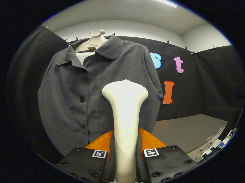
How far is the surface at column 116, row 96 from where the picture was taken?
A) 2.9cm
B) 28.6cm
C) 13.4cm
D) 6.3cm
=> C
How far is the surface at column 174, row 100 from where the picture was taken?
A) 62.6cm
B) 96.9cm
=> B
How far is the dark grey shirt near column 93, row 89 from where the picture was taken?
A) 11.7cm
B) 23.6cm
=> B
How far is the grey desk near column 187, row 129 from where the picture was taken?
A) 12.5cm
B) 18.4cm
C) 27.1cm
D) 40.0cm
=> C
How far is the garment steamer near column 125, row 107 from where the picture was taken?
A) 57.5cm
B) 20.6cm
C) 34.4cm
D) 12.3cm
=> D
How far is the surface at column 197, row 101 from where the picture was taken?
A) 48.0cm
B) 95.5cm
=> B
